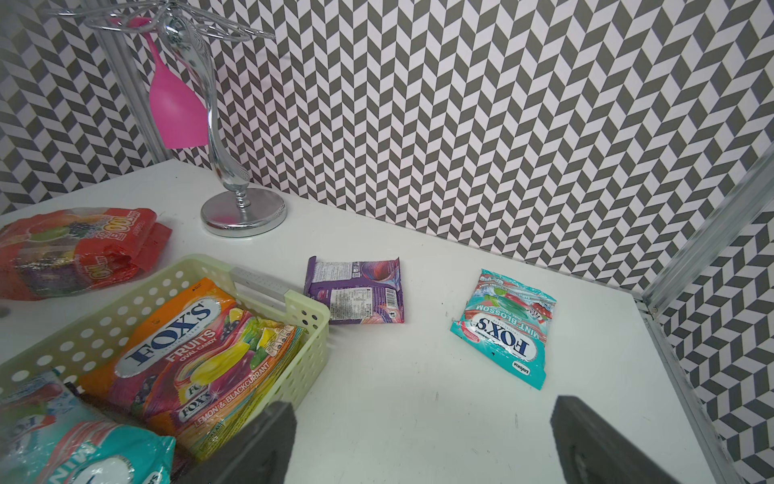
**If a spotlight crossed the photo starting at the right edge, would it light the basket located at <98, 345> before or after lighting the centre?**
After.

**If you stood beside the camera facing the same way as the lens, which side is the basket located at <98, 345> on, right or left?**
Left.

